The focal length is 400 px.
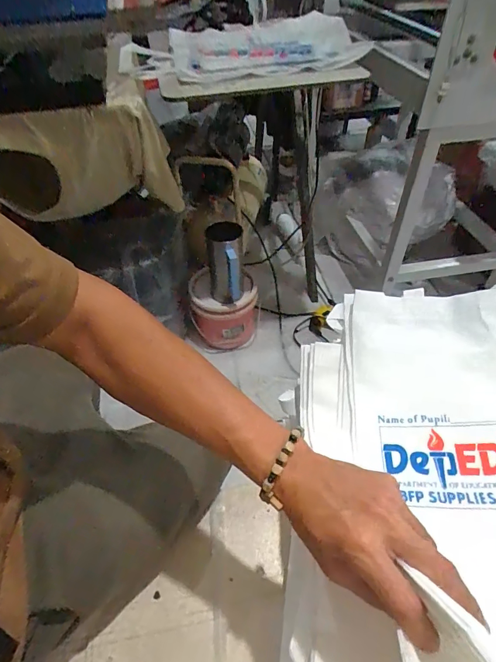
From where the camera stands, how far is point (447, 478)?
41.8 cm

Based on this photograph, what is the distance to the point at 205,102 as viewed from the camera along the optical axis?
5.182 ft

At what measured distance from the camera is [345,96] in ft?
5.340

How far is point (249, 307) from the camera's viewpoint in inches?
46.18

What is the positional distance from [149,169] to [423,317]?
60.9 centimetres

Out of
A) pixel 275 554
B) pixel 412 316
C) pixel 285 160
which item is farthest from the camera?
pixel 285 160

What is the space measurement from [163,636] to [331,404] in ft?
1.126

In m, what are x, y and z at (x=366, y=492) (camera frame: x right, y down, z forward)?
(0.091, 0.124, 0.306)

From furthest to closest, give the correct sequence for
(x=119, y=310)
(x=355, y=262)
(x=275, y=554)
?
1. (x=355, y=262)
2. (x=275, y=554)
3. (x=119, y=310)

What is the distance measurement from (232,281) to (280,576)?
0.749 metres

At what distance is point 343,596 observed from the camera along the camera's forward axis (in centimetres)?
45.1

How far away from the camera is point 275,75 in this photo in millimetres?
806

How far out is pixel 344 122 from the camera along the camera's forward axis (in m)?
1.904

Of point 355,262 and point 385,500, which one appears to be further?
point 355,262

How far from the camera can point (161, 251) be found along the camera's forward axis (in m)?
1.062

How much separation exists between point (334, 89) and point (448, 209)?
2.519 ft

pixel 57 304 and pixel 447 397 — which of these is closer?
pixel 57 304

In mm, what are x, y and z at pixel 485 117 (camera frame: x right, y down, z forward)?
(504, -452, 835)

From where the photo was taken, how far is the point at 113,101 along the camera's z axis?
0.703 meters

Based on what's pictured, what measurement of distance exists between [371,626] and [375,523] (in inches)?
9.51

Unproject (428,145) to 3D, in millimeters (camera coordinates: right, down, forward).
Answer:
(409, -420, 893)

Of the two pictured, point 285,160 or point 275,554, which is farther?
point 285,160

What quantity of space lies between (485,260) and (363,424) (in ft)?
3.421
